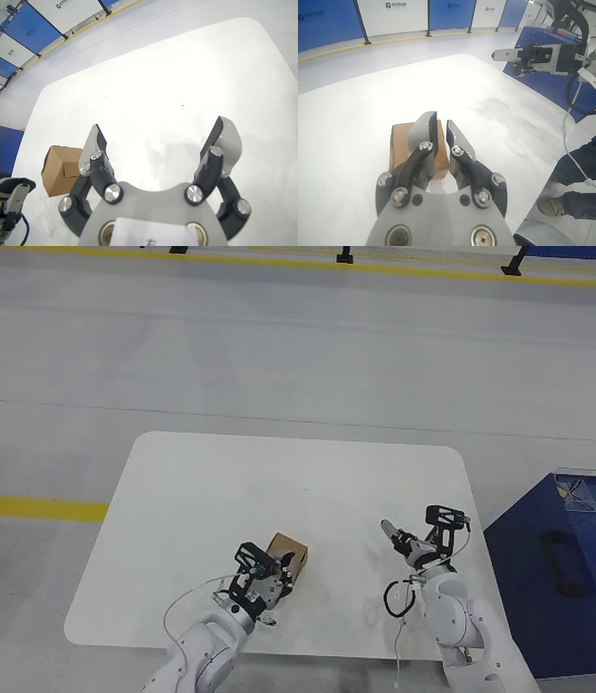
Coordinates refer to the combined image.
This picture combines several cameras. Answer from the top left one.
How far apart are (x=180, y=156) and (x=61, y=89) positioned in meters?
0.60

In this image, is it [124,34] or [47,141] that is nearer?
[47,141]

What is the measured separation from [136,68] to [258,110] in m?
0.33

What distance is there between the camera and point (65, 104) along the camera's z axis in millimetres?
445

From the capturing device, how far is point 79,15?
2.30 metres

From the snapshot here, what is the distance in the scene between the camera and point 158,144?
251 mm

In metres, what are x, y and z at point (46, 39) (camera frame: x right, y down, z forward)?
(-3.027, -2.242, 2.769)

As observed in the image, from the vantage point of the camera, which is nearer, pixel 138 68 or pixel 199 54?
pixel 199 54

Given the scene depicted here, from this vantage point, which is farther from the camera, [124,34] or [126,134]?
[124,34]

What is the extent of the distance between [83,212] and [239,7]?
6.706 feet

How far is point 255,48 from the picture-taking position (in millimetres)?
248

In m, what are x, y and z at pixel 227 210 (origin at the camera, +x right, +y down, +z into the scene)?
(0.046, 0.057, 0.068)

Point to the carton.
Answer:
(58, 167)

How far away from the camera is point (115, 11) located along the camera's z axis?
7.225 feet

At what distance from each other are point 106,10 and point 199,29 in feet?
10.08

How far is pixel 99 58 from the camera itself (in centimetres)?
176.4

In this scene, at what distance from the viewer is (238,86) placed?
23.4 centimetres

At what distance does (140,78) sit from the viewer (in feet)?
1.12
